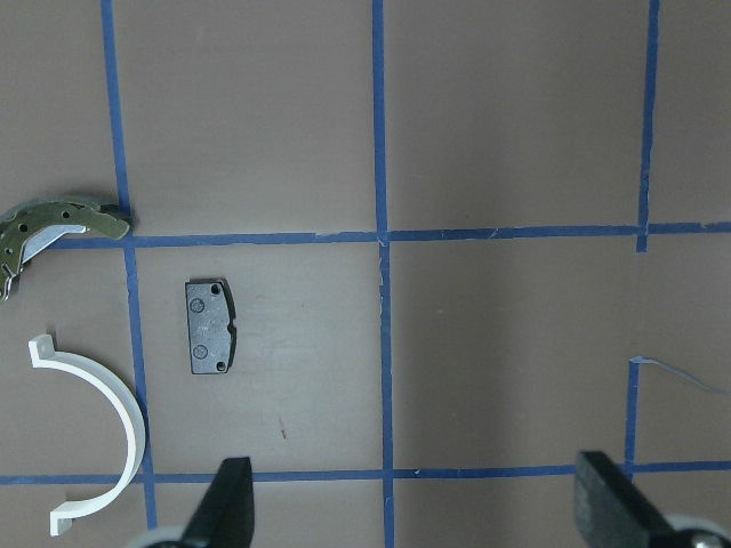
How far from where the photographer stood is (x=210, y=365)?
0.501 metres

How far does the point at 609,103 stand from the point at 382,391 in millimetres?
338

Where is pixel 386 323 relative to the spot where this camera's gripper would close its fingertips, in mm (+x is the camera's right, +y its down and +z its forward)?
(4, -10, 344)

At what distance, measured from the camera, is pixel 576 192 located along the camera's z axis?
1.594 ft

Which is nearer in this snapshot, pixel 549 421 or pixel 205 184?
pixel 205 184

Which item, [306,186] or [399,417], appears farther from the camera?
[399,417]

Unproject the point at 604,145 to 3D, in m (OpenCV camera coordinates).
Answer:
(0.213, -0.116, 0.479)

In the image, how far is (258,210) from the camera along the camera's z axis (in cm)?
48.8

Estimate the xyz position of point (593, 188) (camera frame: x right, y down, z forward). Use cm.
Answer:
(20.5, -7.7, 48.5)

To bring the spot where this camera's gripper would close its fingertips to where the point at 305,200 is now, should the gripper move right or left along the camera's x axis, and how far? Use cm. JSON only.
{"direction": "left", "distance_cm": 7.2}

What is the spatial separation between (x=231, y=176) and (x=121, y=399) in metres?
0.234

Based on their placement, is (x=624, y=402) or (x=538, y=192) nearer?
(x=538, y=192)

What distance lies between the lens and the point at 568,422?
0.520 m

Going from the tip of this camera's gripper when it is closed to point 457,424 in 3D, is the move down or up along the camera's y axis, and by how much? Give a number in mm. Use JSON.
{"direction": "down", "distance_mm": 90}

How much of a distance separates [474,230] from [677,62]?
0.761ft

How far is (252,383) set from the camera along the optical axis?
0.513m

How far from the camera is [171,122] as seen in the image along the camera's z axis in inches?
18.72

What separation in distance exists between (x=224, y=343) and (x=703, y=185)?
0.467 m

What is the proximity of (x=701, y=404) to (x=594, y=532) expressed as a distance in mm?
474

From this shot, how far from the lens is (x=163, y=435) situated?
20.52 inches

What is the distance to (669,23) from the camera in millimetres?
463

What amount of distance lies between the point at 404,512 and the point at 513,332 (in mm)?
213

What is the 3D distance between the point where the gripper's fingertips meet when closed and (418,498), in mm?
410

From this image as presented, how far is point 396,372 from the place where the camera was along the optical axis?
512 millimetres

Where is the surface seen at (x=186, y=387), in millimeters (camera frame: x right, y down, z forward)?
(-179, 112, 514)

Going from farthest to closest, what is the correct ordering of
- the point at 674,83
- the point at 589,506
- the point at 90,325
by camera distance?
the point at 90,325
the point at 674,83
the point at 589,506

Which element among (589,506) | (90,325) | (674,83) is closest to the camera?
(589,506)
